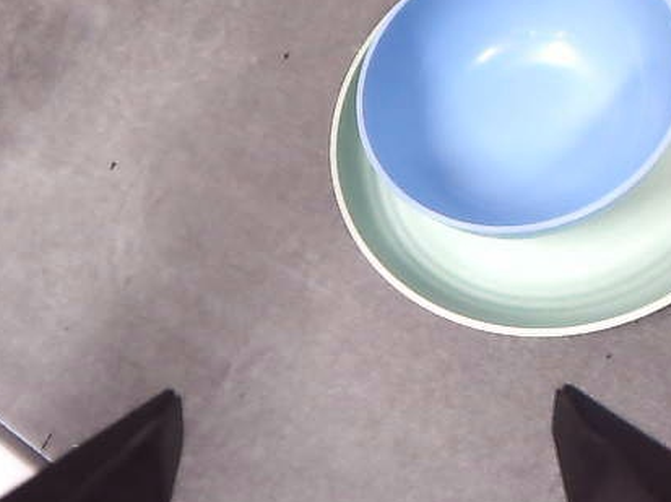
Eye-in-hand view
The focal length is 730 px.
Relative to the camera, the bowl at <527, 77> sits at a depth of 0.366 m.
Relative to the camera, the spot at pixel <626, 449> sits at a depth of 0.097 m.
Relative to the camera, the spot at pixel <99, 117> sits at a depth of 0.461 m.
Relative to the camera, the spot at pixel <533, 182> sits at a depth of 0.341 m.
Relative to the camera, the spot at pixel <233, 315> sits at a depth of 0.385 m.
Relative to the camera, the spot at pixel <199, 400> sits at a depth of 0.377 m.
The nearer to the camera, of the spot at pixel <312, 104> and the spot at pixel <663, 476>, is the spot at pixel <663, 476>.
